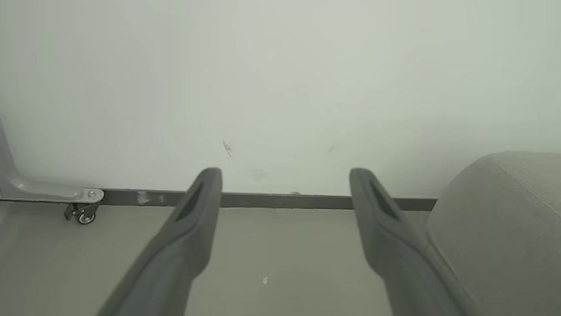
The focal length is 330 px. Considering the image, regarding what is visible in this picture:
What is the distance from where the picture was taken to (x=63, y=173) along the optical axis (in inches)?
28.72

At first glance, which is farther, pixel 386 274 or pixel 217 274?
pixel 217 274

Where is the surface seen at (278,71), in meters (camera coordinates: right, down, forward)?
(-0.004, -0.183, 0.677)

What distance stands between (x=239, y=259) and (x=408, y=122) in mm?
516

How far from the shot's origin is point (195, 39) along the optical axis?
0.617m

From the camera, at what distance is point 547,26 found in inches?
27.16

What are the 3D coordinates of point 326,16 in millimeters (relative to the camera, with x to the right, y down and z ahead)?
(92, -284, 627)

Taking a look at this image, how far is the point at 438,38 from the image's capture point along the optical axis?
679mm

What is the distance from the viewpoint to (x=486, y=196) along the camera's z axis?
1.899ft

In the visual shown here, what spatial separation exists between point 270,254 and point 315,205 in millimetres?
206

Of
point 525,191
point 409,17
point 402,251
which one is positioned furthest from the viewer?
point 409,17

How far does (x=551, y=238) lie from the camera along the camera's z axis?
0.463 metres

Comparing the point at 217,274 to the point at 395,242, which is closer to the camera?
the point at 395,242

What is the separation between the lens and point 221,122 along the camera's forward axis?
723 millimetres

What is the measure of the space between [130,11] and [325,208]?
25.97 inches

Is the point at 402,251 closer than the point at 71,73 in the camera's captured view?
Yes

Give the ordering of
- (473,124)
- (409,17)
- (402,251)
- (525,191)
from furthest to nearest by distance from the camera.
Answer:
(473,124)
(409,17)
(525,191)
(402,251)

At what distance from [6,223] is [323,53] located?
0.762 meters

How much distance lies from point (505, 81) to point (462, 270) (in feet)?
1.581

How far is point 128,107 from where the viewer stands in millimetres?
672

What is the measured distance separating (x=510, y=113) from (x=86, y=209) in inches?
41.93

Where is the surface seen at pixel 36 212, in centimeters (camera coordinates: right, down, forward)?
(-54.6, 12.3, 73.2)

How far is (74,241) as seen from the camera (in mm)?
690
